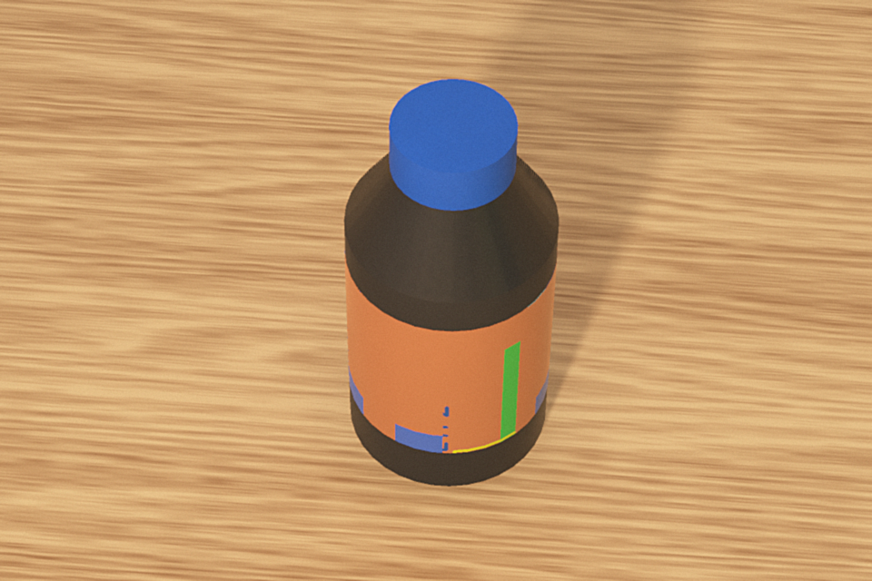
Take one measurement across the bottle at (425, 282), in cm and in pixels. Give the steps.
True span ~ 5.1 cm
Opposite edges: (345, 282), (554, 282)
Span in the image = 554 - 345 = 209 px
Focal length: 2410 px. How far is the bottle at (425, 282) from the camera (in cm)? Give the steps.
Depth = focal length * true span / span in the image = 2410 * 5.1 / 209 = 58.8 cm
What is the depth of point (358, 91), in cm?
71.8
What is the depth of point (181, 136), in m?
0.706
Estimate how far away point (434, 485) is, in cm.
62.7
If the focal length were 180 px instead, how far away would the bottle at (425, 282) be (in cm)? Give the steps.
Depth = focal length * true span / span in the image = 180 * 5.1 / 209 = 4.4 cm
